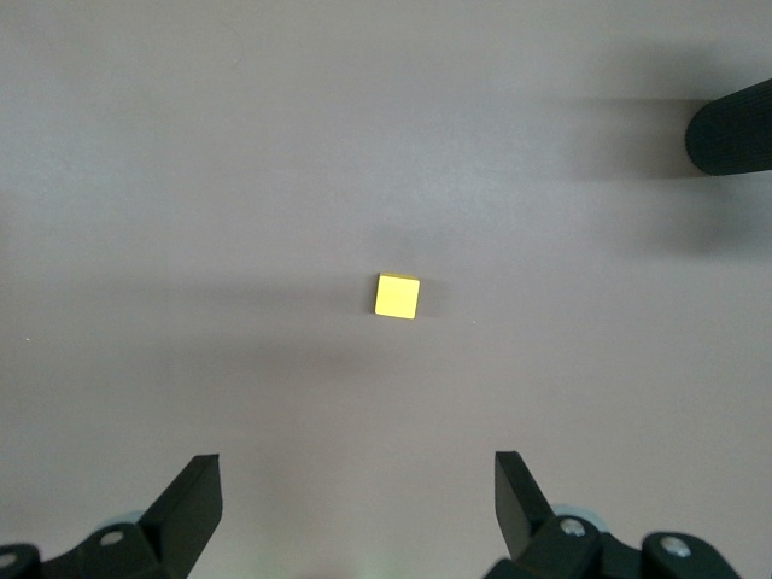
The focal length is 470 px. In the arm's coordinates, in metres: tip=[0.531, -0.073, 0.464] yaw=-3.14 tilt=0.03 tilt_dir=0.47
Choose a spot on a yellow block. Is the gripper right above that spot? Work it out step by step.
Yellow block: at (398, 290)
Where the gripper would land: (385, 295)
Error right in the picture ≈ 0.017 m
Error up in the picture ≈ 0.007 m
Picture right, in the arm's axes = (cos(yaw), sin(yaw)) = (cos(-3.14), sin(-3.14)) = (-1.000, -0.002)
Picture up, in the arm's axes = (-sin(yaw), cos(yaw)) = (0.002, -1.000)
Move = error right · picture right + error up · picture up = 0.017 · (-1.000, -0.002) + 0.007 · (0.002, -1.000) = (-0.017, -0.007) m
New position = tip + move = (0.531, -0.073) + (-0.017, -0.007) = (0.514, -0.080) m
Length of the move = √((-0.017)² + (-0.007)²) = 0.018 m
Lined up (within 0.02 m)? 0.018 < 0.02, so yes
